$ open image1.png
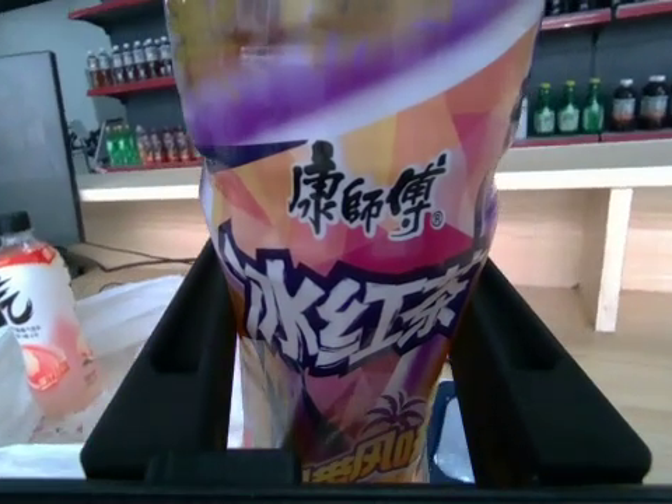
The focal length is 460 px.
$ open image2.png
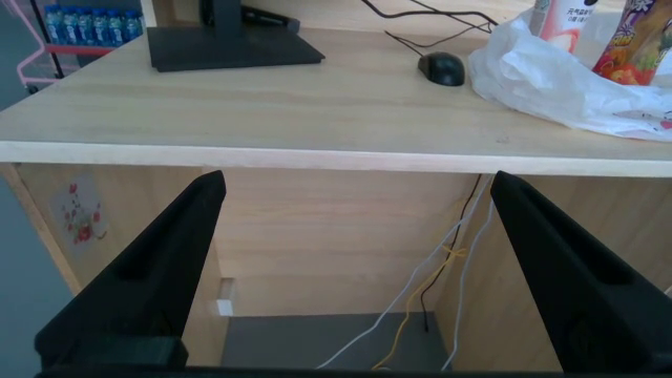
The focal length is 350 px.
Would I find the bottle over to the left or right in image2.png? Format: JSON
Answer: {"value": "right"}
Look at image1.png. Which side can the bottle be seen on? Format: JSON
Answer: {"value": "left"}
